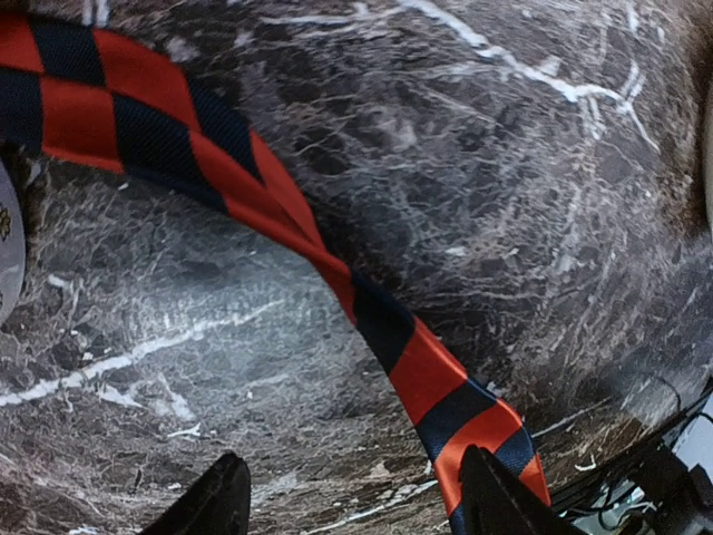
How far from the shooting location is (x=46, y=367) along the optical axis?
0.12m

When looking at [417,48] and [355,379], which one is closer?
[417,48]

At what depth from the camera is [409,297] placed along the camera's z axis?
15.4cm

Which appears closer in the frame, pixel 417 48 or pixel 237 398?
pixel 417 48

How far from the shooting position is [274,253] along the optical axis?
132mm

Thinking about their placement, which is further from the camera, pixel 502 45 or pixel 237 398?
pixel 237 398

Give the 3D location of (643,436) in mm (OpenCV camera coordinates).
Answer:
(351, 198, 327)

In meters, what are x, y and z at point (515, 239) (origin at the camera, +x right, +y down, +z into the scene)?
(0.074, -0.013, 0.157)

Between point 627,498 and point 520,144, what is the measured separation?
0.54 m

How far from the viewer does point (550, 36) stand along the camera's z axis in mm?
124

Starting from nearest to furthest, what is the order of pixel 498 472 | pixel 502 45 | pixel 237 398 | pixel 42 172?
pixel 498 472 < pixel 42 172 < pixel 502 45 < pixel 237 398

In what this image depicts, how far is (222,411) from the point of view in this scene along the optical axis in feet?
0.50

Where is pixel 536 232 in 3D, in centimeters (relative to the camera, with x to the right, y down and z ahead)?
(8.6, -1.7, 15.9)

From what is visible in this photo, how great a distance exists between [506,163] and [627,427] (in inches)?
13.29

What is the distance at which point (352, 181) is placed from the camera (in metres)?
0.13

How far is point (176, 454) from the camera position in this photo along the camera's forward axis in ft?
0.51

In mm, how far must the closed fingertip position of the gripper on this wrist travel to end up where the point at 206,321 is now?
77

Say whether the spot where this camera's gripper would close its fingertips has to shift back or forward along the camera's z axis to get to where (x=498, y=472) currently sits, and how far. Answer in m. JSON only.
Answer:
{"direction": "back", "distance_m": 0.020}

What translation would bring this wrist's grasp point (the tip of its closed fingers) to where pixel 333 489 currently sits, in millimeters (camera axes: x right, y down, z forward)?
(-10, 72, 101)

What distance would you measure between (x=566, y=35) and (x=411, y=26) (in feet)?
0.25

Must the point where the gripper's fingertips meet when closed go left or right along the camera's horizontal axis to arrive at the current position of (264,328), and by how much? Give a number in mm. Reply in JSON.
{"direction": "left", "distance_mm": 34}

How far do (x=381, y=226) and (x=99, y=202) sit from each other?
100mm

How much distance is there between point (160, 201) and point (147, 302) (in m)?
0.04

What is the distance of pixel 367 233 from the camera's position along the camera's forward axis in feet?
0.45

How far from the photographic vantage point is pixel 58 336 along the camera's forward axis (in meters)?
0.12

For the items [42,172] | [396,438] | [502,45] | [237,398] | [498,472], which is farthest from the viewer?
[396,438]

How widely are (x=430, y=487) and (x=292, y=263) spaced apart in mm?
184
